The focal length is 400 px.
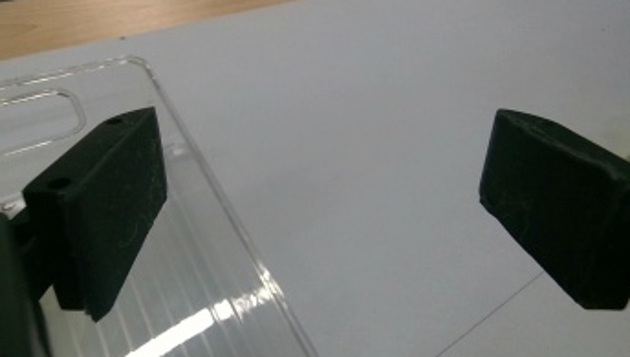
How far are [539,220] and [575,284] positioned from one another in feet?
0.044

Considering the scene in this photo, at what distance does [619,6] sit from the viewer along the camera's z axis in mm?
504

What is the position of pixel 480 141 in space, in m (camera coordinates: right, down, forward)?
(0.129, -0.029, 0.314)

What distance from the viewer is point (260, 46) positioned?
12.82 inches

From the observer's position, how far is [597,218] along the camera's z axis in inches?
2.77

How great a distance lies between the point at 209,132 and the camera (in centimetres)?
26.6

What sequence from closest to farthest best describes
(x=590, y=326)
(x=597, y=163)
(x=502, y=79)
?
(x=597, y=163) < (x=590, y=326) < (x=502, y=79)

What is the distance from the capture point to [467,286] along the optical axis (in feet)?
0.794

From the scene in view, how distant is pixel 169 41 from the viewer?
0.308 metres

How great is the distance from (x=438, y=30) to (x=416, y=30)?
25 mm

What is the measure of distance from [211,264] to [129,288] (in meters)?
0.042

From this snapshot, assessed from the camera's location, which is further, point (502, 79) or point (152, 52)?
point (502, 79)

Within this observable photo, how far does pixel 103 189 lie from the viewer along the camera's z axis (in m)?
0.072

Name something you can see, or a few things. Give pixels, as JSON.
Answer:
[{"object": "clear bin", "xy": [213, 248]}]

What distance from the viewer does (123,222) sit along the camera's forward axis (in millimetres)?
79

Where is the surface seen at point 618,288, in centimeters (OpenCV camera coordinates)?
(5.3, 1.9, 7.3)

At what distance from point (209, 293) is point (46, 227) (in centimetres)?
15.2

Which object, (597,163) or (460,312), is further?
(460,312)
